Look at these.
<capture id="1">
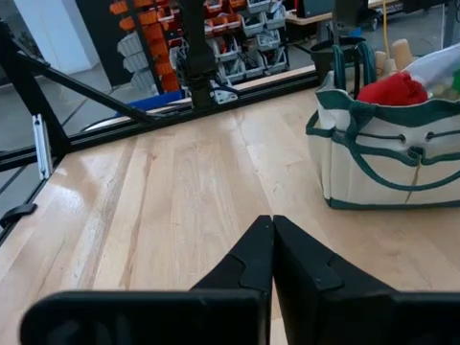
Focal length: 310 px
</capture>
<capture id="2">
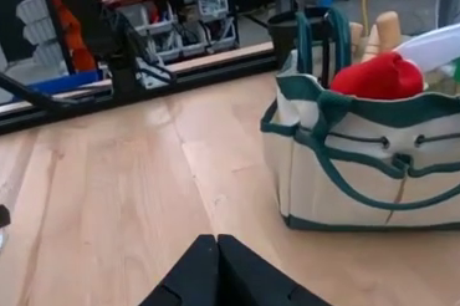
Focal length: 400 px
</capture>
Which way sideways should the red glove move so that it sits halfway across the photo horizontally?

left

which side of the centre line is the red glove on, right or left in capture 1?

right

